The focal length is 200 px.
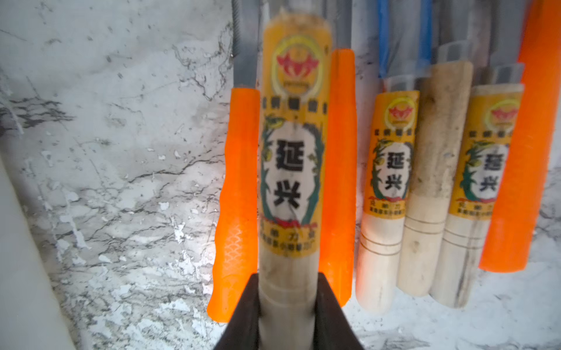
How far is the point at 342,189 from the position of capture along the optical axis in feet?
0.370

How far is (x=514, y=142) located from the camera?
10.9cm

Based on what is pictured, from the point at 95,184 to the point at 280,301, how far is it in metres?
0.143

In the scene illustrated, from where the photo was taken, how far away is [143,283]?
15.1 centimetres

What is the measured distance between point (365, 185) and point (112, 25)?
16.3 centimetres

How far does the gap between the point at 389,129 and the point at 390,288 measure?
90 millimetres

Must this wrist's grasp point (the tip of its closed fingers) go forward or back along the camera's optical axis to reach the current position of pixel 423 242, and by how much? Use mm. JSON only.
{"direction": "forward", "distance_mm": 19}

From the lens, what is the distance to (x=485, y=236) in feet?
0.377

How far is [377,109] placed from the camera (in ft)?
0.343

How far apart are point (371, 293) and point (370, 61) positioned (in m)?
0.130

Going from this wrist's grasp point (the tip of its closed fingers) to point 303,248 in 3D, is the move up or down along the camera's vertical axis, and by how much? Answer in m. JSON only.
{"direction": "up", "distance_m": 0.029}

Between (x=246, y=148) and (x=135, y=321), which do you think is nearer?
(x=246, y=148)

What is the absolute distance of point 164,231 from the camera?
0.453 ft

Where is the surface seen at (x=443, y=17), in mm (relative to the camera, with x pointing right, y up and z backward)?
(81, 74, -99)

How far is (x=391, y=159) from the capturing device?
10.3cm

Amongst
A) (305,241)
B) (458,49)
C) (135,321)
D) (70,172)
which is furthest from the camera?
(135,321)

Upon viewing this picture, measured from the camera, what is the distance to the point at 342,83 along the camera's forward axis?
10.1cm

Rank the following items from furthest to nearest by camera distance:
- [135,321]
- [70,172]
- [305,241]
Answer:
[135,321] → [70,172] → [305,241]

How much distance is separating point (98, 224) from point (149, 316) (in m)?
0.081

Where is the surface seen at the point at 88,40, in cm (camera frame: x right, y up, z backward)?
(-10.5, 6.8, -10.7)

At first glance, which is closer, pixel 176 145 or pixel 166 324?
pixel 176 145

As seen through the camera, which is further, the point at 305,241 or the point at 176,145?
the point at 176,145

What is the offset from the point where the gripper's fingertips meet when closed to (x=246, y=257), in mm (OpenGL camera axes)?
(-21, 5, -18)

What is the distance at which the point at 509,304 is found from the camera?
0.508 feet

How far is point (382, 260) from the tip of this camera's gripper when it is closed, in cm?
6.3

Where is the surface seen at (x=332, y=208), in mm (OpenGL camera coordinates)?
(30, -19, -116)

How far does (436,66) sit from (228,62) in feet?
0.352
